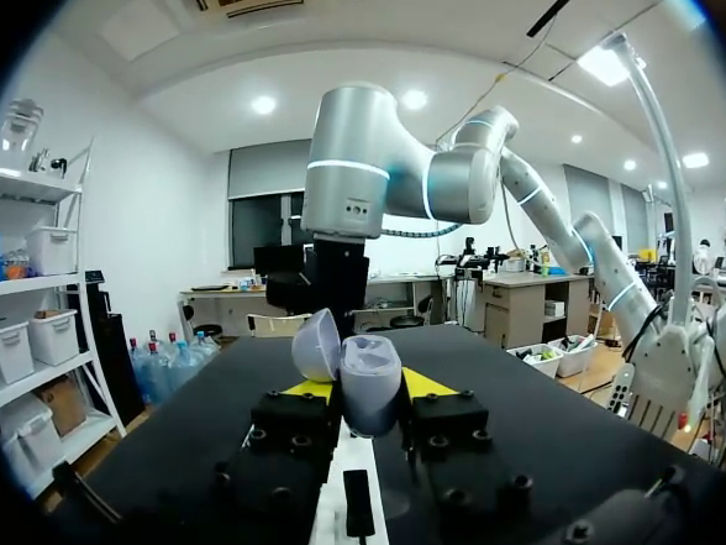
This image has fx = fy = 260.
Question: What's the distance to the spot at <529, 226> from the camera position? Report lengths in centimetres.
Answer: 283 centimetres

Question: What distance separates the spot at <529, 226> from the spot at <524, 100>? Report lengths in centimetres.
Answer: 166 centimetres

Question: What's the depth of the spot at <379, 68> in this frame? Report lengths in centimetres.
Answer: 158 centimetres

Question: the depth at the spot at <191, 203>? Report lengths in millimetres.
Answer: 2414 millimetres

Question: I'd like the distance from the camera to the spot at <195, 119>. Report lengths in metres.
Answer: 1.83 metres

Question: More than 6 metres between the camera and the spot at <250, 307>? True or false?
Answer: false

